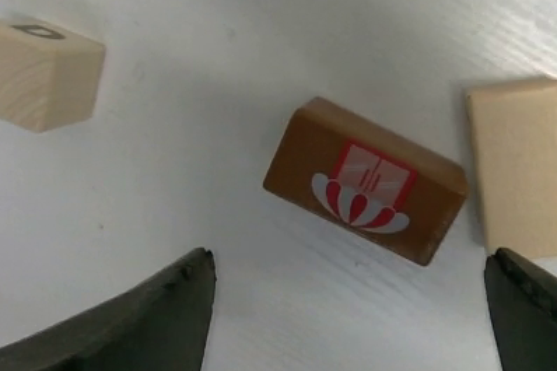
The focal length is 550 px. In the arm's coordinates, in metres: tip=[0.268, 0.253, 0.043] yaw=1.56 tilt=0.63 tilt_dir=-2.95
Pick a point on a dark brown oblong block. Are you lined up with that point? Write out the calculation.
Dark brown oblong block: pixel (342, 168)
Where the gripper would land, going straight down: (362, 228)
Gap right in the image ≈ -0.005 m
Gap up in the image ≈ 0.019 m
Image right, in the arm's axes = (cos(yaw), sin(yaw)) = (cos(1.56), sin(1.56)) = (0.011, 1.000)
Image up, in the arm's axes = (-sin(yaw), cos(yaw)) = (-1.000, 0.011)
Move = gap right · image right + gap up · image up = -0.005 · (0.011, 1.000) + 0.019 · (-1.000, 0.011) = (-0.019, -0.005) m
Goal = tip + move = (0.268, 0.253) + (-0.019, -0.005) = (0.249, 0.248) m
Length of the move = √((-0.019)² + (-0.005)²) = 0.01965 m
Lined up (within 0.02 m)? 0.01965 < 0.02, so yes
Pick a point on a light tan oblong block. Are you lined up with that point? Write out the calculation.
Light tan oblong block: pixel (519, 130)
Where the gripper would land, going straight down: (362, 228)
Gap right in the image ≈ 0.050 m
Gap up in the image ≈ 0.030 m
Image right, in the arm's axes = (cos(yaw), sin(yaw)) = (cos(1.56), sin(1.56)) = (0.011, 1.000)
Image up, in the arm's axes = (-sin(yaw), cos(yaw)) = (-1.000, 0.011)
Move = gap right · image right + gap up · image up = 0.050 · (0.011, 1.000) + 0.030 · (-1.000, 0.011) = (-0.029, 0.050) m
Goal = tip + move = (0.268, 0.253) + (-0.029, 0.050) = (0.239, 0.303) m
Length of the move = √((-0.029)² + 0.050²) = 0.058 m
Lined up (within 0.02 m)? 0.058 ≥ 0.02, so no
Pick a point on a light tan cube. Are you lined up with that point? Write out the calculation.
Light tan cube: pixel (34, 72)
Where the gripper would land, going straight down: (362, 228)
Gap right in the image ≈ -0.105 m
Gap up in the image ≈ 0.049 m
Image right, in the arm's axes = (cos(yaw), sin(yaw)) = (cos(1.56), sin(1.56)) = (0.011, 1.000)
Image up, in the arm's axes = (-sin(yaw), cos(yaw)) = (-1.000, 0.011)
Move = gap right · image right + gap up · image up = -0.105 · (0.011, 1.000) + 0.049 · (-1.000, 0.011) = (-0.050, -0.104) m
Goal = tip + move = (0.268, 0.253) + (-0.050, -0.104) = (0.218, 0.149) m
Length of the move = √((-0.050)² + (-0.104)²) = 0.115 m
Lined up (within 0.02 m)? 0.115 ≥ 0.02, so no
